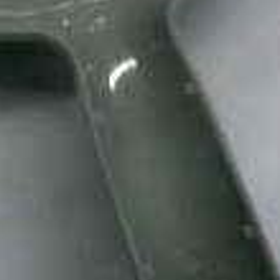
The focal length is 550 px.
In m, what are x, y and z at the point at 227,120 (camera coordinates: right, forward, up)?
(0.025, 0.160, 0.006)

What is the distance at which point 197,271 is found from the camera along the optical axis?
12.8 centimetres

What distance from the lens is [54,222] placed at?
149mm

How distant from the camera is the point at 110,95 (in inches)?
5.49

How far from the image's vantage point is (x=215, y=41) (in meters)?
0.16

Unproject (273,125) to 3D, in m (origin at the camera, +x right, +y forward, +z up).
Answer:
(0.039, 0.163, 0.004)

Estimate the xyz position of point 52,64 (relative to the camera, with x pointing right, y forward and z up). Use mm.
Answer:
(-25, 155, 21)

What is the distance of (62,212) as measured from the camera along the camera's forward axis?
150 mm

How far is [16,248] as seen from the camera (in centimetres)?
14.6

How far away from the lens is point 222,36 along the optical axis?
0.538ft

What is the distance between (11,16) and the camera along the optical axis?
0.15m

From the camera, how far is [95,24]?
150mm

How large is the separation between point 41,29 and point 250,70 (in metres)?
0.06
